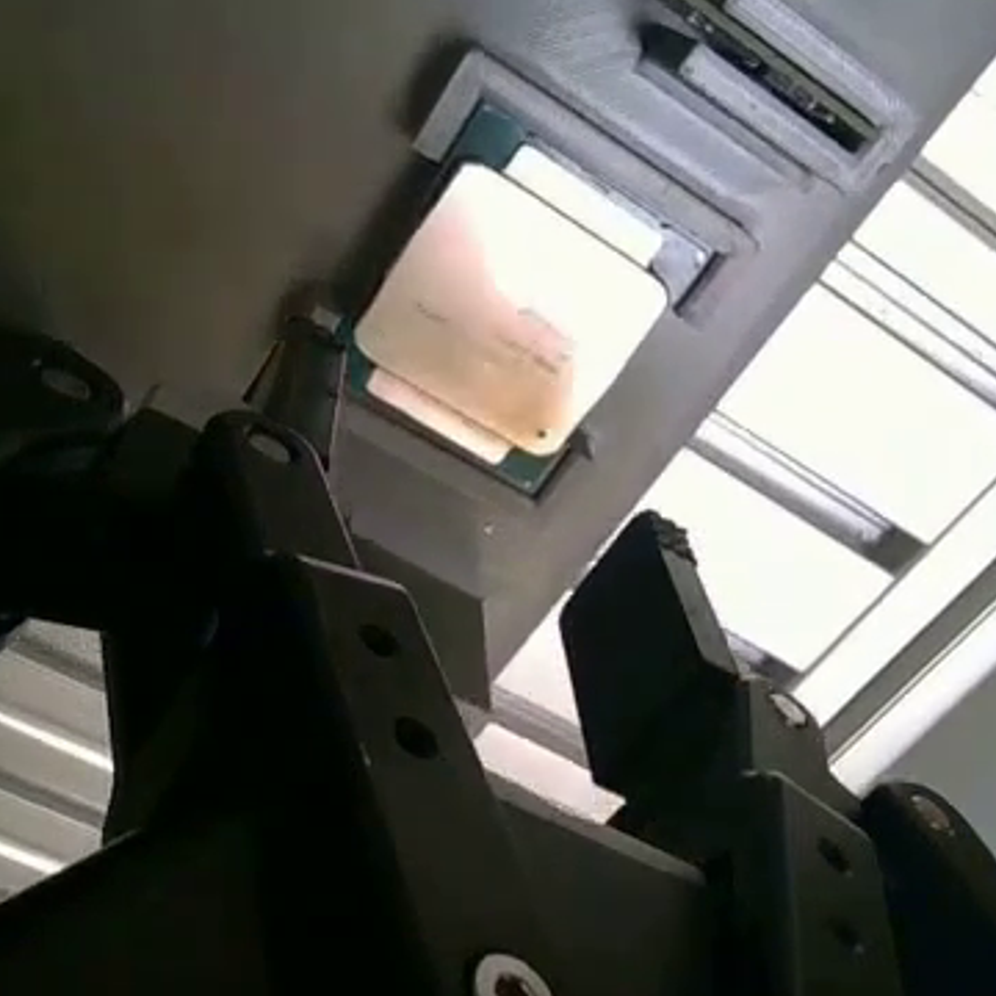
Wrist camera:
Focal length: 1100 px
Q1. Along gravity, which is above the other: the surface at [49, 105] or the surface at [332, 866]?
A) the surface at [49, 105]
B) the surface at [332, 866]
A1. B

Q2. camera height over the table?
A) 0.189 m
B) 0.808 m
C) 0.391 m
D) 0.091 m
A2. A

